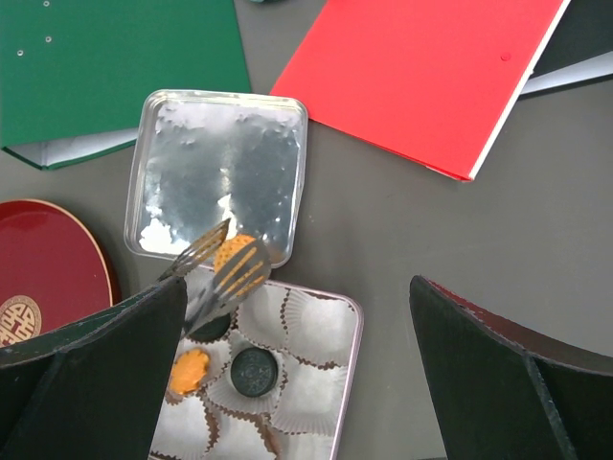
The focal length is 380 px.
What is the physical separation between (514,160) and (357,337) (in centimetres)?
22.9

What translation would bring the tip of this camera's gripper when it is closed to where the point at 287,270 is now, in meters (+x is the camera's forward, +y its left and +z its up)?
(0.241, 0.016, -0.019)

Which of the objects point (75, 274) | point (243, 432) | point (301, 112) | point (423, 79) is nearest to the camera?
point (243, 432)

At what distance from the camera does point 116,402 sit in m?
0.093

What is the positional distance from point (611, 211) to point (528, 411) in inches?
13.96

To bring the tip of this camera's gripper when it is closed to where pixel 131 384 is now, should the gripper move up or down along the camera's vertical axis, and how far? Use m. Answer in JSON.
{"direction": "down", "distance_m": 0.021}

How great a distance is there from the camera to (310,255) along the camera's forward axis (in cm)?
38.8

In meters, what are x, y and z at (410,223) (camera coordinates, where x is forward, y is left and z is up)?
(0.372, -0.103, 0.009)

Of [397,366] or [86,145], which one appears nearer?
[397,366]

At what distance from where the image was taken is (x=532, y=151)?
0.360m

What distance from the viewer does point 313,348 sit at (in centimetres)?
34.6

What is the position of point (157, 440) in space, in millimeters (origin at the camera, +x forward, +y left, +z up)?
(347, 139, -194)

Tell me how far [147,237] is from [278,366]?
0.198m

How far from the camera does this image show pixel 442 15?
1.205ft

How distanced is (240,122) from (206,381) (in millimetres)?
269

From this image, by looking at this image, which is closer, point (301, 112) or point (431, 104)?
point (431, 104)

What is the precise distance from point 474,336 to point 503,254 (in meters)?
0.290

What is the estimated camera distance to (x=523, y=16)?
32.6 cm

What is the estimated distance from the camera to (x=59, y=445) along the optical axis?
2.85 inches

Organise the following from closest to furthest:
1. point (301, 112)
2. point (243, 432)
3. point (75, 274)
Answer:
1. point (243, 432)
2. point (301, 112)
3. point (75, 274)

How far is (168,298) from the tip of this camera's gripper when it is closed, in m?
0.048

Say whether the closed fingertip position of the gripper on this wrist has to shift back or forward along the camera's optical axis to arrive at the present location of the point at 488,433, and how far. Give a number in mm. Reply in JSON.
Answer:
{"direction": "back", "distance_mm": 61}

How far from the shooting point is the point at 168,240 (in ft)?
1.327

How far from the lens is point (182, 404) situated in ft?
1.158

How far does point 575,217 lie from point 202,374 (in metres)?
0.376

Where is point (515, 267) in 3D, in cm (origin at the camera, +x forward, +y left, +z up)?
(34.4, -19.3, -3.2)

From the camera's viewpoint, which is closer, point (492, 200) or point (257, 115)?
point (492, 200)
